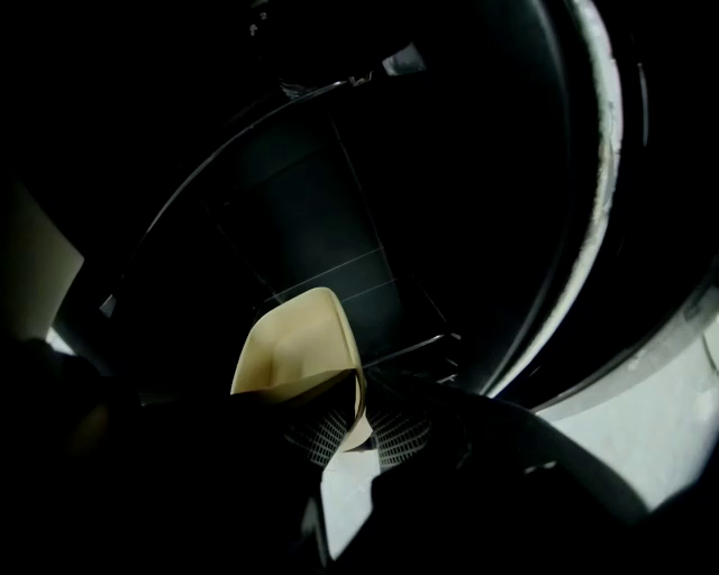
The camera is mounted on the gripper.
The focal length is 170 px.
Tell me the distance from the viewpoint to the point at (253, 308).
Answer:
approx. 33.1 centimeters
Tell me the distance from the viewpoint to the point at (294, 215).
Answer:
approx. 29.6 centimeters
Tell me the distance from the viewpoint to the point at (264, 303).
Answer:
approx. 36.1 centimeters
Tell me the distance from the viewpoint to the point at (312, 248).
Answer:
approx. 34.0 centimeters
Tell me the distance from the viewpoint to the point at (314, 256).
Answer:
approx. 35.1 centimeters
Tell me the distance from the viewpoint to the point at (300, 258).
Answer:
approx. 34.9 centimeters
